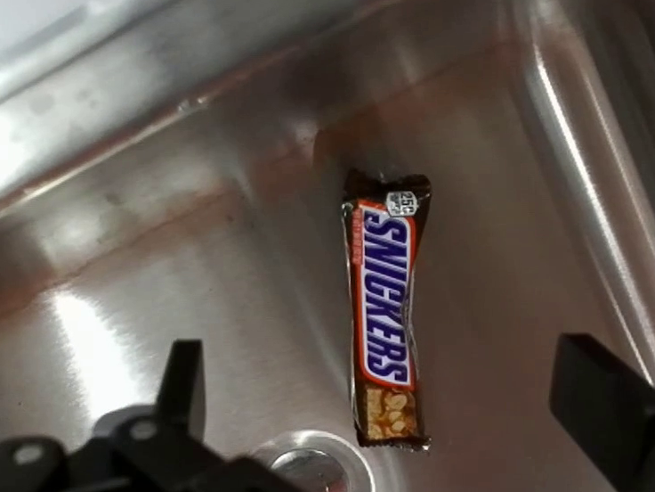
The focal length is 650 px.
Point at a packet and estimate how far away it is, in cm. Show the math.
Pixel: (384, 299)
Edge pixels: (385, 445), (386, 180)
Size in the image = √((386 - 385)² + (445 - 180)²) = 265 px
Physical size ≈ 12.2 cm
Depth = focal length × physical size / size in the image = 650 × 12.2 / 265 = 29.9 cm
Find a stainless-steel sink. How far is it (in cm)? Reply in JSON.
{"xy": [481, 287], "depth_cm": 29.3}
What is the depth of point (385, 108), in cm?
27.6
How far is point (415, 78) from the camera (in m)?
0.272
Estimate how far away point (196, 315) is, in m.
0.305
